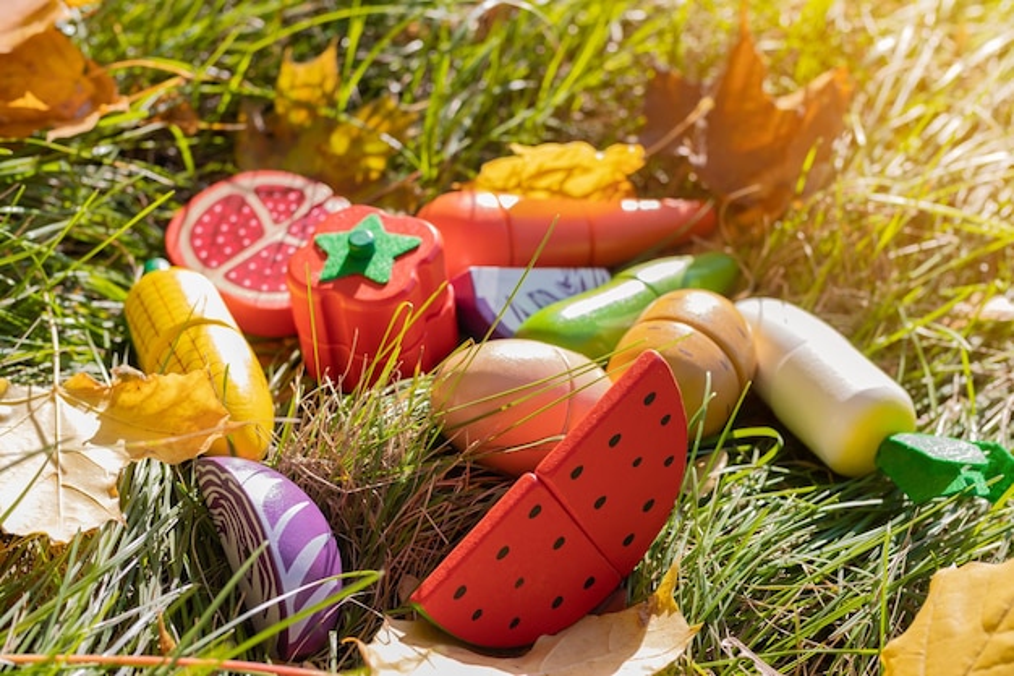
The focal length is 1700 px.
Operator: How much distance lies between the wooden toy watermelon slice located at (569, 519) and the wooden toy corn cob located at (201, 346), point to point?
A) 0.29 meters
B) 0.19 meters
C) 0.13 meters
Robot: C
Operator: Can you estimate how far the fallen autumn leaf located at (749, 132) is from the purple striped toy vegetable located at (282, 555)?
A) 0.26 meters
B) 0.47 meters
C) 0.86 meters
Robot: A
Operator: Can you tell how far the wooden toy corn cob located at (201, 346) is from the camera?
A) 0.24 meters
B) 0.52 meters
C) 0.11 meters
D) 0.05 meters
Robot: B
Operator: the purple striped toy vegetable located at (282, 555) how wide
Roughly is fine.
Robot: 0.03 meters.
